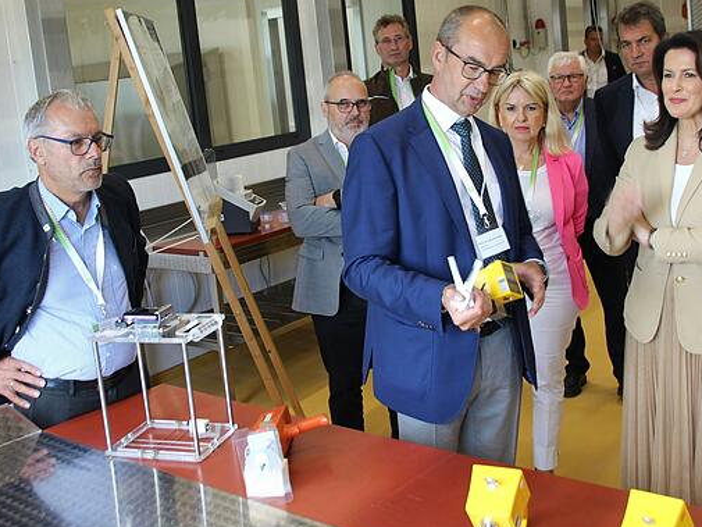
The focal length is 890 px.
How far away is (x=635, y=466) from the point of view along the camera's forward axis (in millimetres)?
2692

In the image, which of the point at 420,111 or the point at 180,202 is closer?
the point at 420,111

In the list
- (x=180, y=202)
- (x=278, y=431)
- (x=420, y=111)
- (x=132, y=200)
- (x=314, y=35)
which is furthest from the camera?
(x=314, y=35)

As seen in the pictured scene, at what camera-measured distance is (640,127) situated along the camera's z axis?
383 cm

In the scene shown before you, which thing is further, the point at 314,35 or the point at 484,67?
the point at 314,35

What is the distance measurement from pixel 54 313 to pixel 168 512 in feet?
2.77

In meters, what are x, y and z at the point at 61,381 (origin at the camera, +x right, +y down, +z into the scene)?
(-0.75, 0.31, 2.36)

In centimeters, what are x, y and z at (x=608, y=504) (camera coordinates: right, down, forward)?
(45, 42, 155)

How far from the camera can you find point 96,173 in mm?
2375

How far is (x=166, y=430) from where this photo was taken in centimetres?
216

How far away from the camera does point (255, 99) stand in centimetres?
604

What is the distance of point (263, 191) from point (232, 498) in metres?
4.14

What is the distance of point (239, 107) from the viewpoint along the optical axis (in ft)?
19.4

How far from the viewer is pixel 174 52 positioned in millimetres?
5459

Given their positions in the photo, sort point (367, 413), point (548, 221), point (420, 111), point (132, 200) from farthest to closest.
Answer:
point (367, 413), point (548, 221), point (132, 200), point (420, 111)

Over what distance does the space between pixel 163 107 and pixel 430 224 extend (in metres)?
1.17

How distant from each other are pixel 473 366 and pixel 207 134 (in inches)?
147

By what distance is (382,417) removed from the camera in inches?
170

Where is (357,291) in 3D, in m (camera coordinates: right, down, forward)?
(0.02, 0.07, 2.09)

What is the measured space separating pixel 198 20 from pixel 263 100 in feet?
2.42

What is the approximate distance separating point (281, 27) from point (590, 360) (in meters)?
3.04

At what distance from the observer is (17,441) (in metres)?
2.21

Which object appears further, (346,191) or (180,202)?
(180,202)
